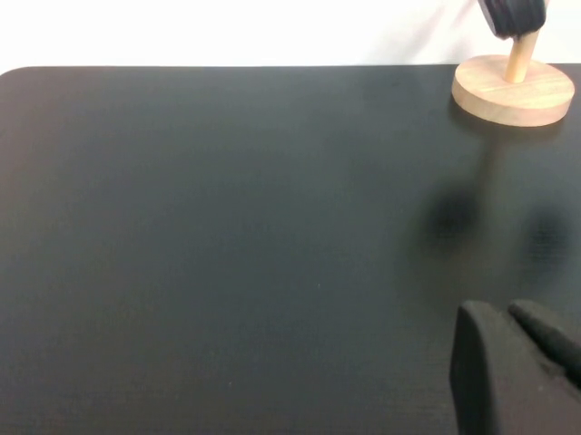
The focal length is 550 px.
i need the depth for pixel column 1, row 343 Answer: around 0.327m
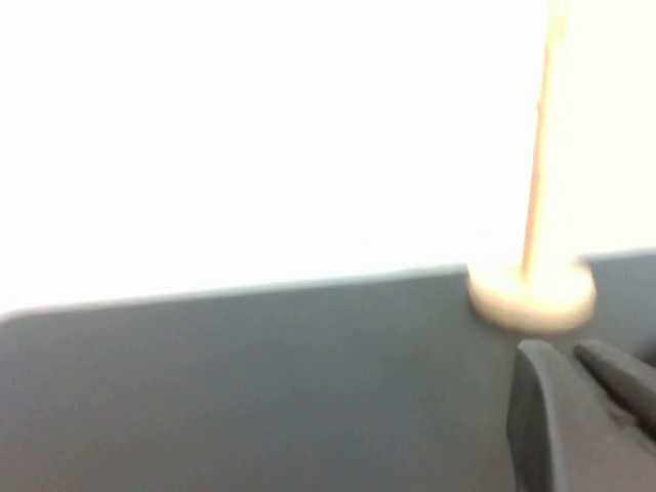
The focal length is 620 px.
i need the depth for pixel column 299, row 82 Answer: around 0.498m
